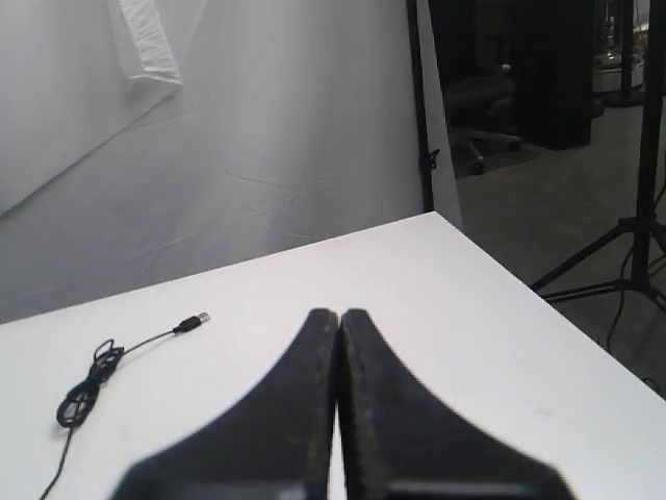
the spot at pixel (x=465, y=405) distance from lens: 38.5cm.
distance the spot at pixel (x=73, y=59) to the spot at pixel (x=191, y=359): 57.1cm.
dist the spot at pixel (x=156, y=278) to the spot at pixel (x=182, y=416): 58.2cm.
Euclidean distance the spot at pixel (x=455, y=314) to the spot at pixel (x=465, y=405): 11.9cm.
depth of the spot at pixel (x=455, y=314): 49.1cm.
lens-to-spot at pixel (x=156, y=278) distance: 96.8cm.
